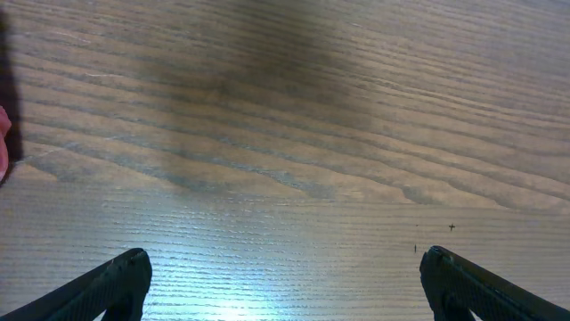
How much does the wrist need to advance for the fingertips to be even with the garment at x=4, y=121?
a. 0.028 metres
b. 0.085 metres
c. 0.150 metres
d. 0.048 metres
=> b
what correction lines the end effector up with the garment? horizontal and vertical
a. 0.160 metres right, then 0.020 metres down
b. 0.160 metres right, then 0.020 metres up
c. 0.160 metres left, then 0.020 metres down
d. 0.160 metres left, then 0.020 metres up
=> d
